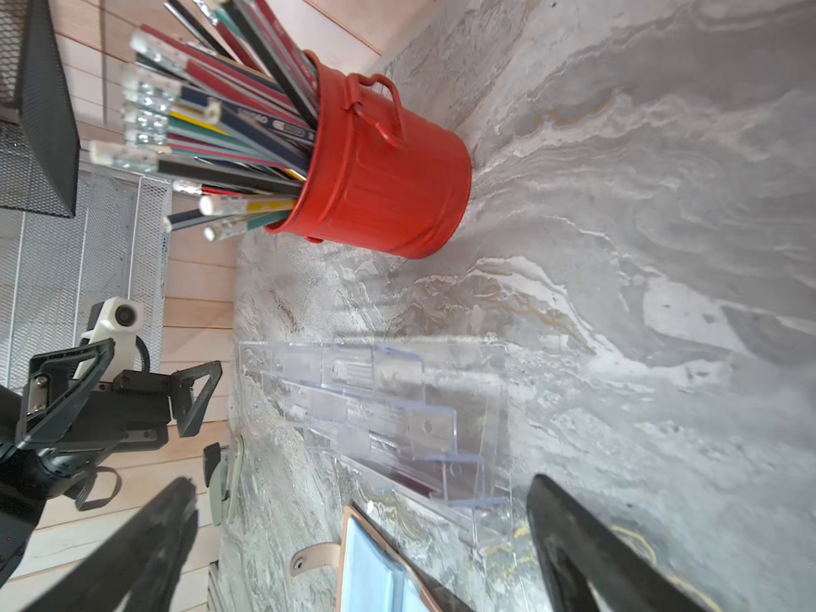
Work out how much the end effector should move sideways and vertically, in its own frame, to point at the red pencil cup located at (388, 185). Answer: It's 19 mm to the right and 55 mm up in the gripper's frame.
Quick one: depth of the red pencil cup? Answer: 194 mm from the camera.
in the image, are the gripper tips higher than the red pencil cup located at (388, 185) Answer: No.
